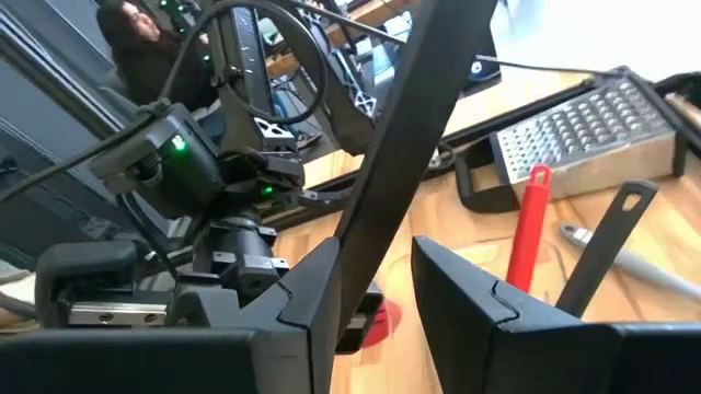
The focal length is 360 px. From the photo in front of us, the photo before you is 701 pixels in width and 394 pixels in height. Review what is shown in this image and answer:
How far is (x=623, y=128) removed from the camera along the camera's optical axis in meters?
0.397

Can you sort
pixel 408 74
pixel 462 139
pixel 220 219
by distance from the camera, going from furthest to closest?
pixel 462 139 > pixel 220 219 > pixel 408 74

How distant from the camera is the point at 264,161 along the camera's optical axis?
11.06 inches

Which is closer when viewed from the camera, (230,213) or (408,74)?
(408,74)

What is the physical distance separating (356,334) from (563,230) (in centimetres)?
29.9

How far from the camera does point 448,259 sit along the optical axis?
0.088m

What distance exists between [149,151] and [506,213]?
0.425 m

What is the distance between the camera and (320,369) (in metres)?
0.070

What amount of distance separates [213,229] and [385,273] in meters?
0.317

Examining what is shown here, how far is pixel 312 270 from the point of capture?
0.268ft

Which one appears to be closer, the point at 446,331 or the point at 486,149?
the point at 446,331

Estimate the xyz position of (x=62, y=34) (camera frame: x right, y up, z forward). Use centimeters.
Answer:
(-196.8, 110.0, 243.1)

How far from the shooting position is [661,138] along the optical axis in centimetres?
37.2

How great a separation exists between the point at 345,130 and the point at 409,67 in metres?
0.431

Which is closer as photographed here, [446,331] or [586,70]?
[446,331]

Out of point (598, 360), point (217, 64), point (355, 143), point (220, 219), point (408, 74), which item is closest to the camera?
point (598, 360)

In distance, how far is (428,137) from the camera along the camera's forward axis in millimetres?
99

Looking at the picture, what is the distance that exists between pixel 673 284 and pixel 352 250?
0.372 m

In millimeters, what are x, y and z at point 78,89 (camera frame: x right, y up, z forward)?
(-390, 152, 509)

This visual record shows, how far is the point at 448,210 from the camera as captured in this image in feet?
1.739

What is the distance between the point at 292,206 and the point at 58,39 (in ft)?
9.962

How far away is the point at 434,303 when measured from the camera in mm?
88

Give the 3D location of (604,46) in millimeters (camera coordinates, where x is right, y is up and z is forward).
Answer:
(431, 250, 597)
